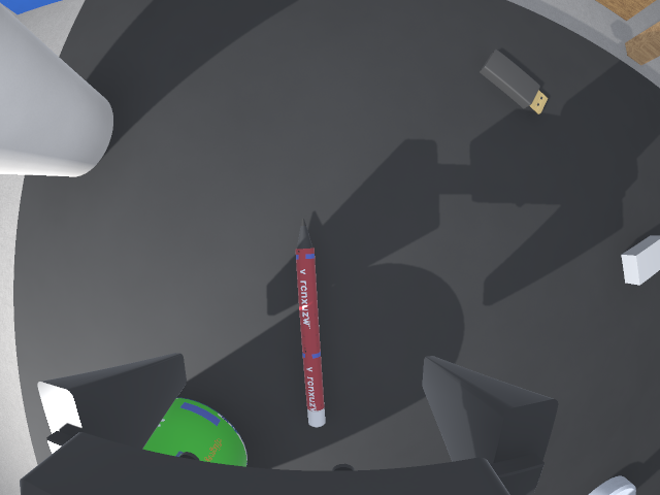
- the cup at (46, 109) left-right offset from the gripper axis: 117 millimetres to the left
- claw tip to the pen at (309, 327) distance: 31 millimetres
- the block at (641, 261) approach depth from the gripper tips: 26 millimetres
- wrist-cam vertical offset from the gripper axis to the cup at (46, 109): 121 millimetres up
